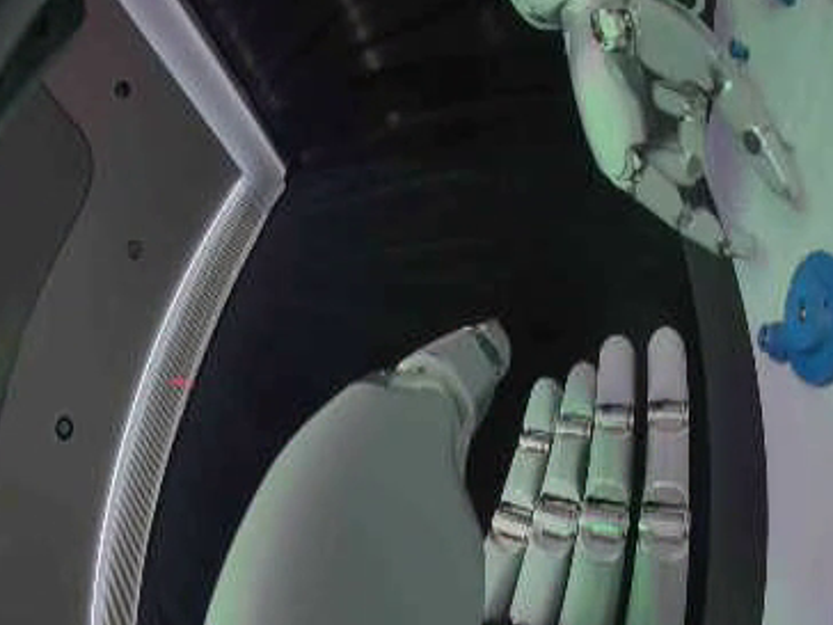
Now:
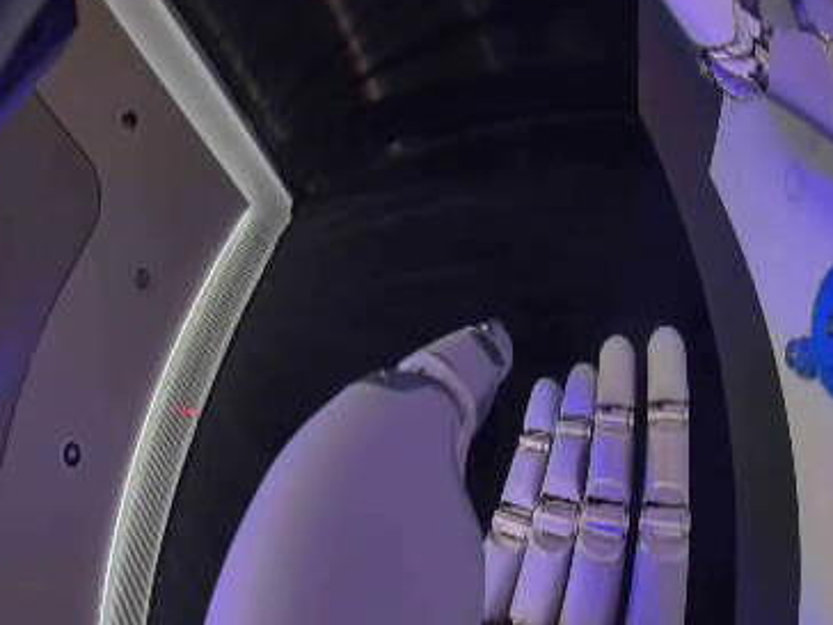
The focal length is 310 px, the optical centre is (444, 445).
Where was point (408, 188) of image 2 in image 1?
[405, 162]
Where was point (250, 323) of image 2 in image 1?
[242, 295]
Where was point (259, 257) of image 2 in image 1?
[252, 226]
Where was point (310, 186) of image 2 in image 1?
[304, 156]
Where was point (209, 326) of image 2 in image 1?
[201, 297]
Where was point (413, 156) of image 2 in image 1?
[410, 130]
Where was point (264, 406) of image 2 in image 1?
[256, 378]
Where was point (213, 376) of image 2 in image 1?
[205, 348]
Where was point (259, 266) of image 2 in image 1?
[252, 235]
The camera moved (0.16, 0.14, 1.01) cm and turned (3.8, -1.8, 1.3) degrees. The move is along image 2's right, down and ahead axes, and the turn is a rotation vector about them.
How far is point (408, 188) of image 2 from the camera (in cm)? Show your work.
Same point in image 1: (405, 162)
Lens distortion: too large to triangulate
Estimated depth ≈ 94.9 cm
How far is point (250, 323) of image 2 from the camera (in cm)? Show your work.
Same point in image 1: (242, 295)
Lens distortion: too large to triangulate
Estimated depth ≈ 104.6 cm
